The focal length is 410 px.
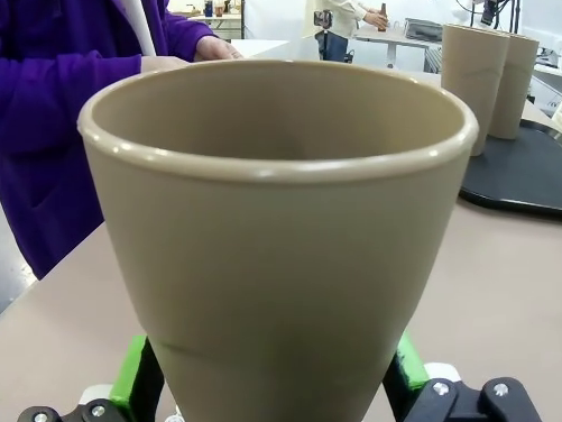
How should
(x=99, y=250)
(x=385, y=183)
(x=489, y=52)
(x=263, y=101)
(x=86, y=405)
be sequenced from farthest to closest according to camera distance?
(x=489, y=52)
(x=99, y=250)
(x=263, y=101)
(x=86, y=405)
(x=385, y=183)

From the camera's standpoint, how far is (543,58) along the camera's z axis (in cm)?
204.1

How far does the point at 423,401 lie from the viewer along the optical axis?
0.299ft

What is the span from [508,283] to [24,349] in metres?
0.34

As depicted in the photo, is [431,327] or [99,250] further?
[99,250]

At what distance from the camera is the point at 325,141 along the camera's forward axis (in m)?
0.12

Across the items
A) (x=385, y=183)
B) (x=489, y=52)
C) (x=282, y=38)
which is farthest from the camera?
(x=282, y=38)

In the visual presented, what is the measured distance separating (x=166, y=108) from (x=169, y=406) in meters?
0.15

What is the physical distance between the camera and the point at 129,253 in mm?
70

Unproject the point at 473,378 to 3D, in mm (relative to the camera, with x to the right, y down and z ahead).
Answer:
(111, 97, 201)

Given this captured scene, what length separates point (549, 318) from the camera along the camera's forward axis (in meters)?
0.24

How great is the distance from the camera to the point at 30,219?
497 mm

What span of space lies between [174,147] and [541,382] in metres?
0.24

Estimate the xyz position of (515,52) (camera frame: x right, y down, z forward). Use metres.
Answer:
(0.330, -0.218, 0.471)

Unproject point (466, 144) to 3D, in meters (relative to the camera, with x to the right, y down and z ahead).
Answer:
(0.033, -0.012, 0.066)

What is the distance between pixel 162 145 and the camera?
0.10 m

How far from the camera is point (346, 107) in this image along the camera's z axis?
4.48 inches

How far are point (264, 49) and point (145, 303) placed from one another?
4.464ft

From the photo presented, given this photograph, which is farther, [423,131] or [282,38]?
[282,38]

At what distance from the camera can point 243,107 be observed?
11.7cm

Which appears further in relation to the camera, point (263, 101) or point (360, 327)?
point (263, 101)

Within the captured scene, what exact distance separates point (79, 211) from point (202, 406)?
1.599 feet

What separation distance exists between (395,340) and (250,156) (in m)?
0.07
